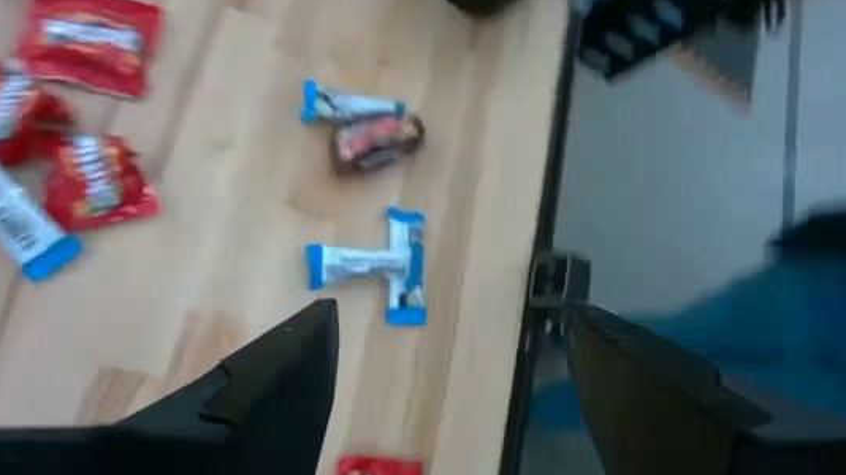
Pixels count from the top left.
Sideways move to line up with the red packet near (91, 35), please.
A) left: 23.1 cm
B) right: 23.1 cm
A
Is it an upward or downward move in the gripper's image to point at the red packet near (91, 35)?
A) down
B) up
B
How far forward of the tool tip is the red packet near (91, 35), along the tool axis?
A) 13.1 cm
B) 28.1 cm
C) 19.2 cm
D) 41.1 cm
B
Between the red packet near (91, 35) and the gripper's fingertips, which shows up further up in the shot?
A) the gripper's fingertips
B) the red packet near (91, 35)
B
